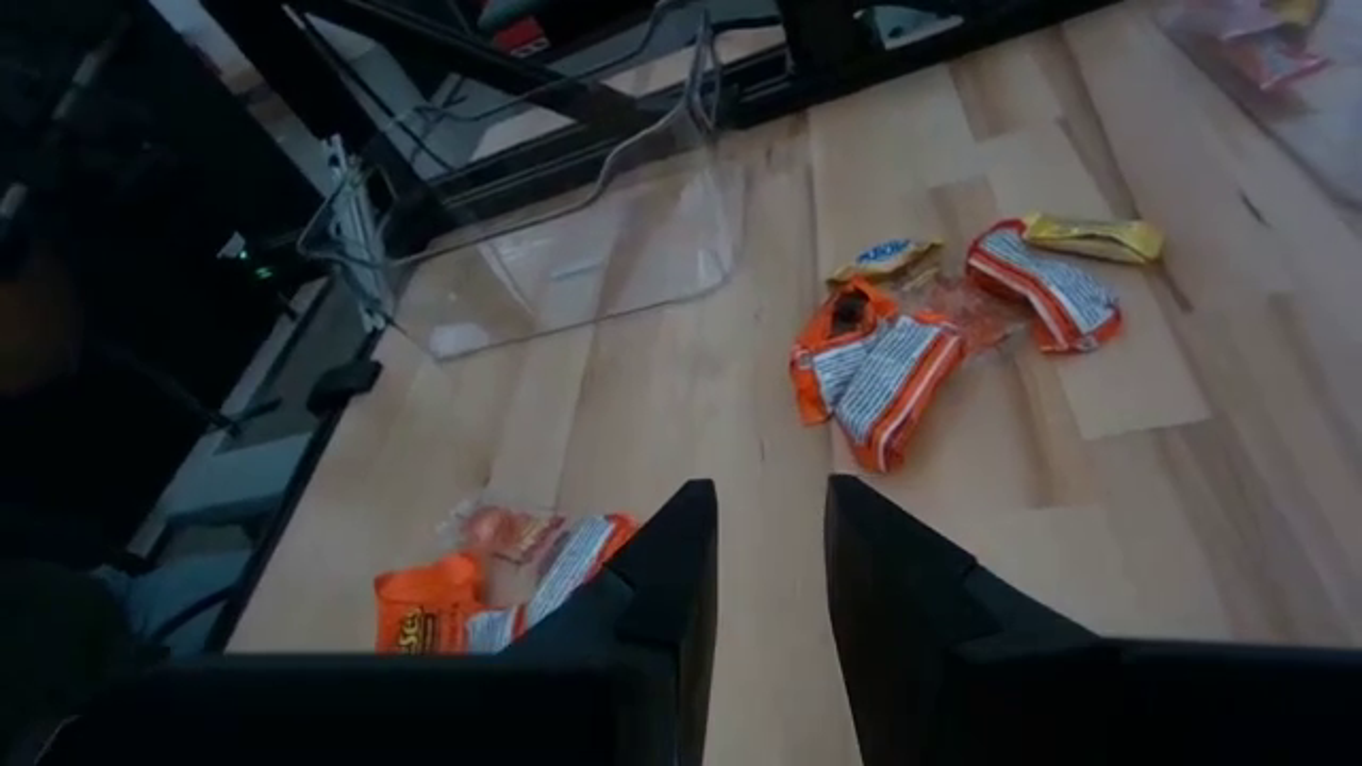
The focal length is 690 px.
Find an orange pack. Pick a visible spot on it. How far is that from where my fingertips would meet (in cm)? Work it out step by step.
Where the fingertips would meet: pixel (753, 505), depth ≈ 10.9 cm
Orange pack: pixel (858, 307), depth ≈ 31.2 cm
Ahead = object depth - fingertip depth = 31.2 - 10.9 = 20.3 cm
Right of the fingertips ≈ 6.7 cm
Down from the fingertips ≈ -5.4 cm
Distance = √(ahead² + right² + down²) = √(20.3² + 6.7² + (-5.4)²) = 22.0 cm
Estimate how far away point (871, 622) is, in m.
0.08
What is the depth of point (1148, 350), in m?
0.27
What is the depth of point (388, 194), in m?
0.52
